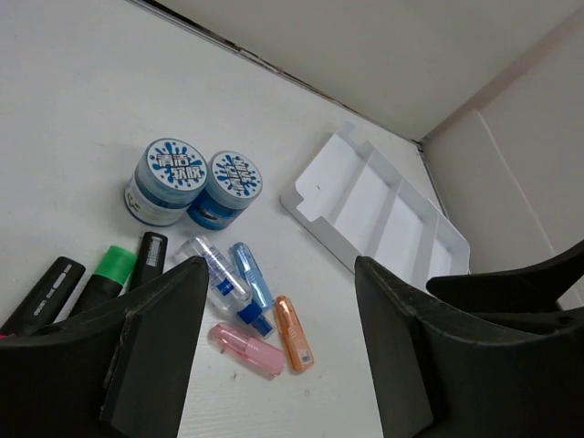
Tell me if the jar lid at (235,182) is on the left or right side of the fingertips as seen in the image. left
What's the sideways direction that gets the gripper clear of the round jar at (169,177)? right
